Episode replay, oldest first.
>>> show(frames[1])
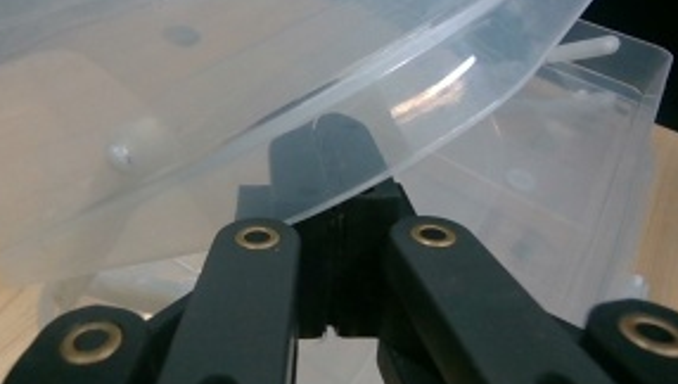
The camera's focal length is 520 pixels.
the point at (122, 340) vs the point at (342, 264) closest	the point at (122, 340)
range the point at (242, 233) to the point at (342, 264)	2 cm
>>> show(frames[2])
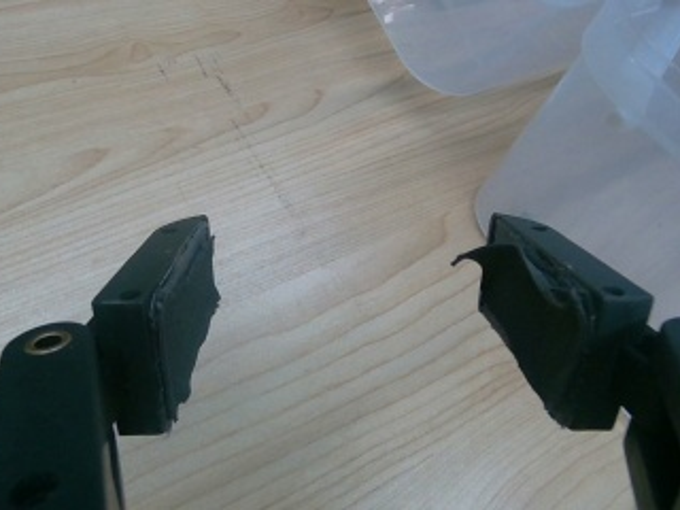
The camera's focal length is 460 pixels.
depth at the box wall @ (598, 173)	17 cm
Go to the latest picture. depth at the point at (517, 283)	10 cm
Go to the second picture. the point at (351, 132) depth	24 cm
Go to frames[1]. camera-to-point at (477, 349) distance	6 cm
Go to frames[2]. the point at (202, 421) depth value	16 cm
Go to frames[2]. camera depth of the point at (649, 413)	7 cm
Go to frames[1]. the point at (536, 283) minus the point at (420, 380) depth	29 cm
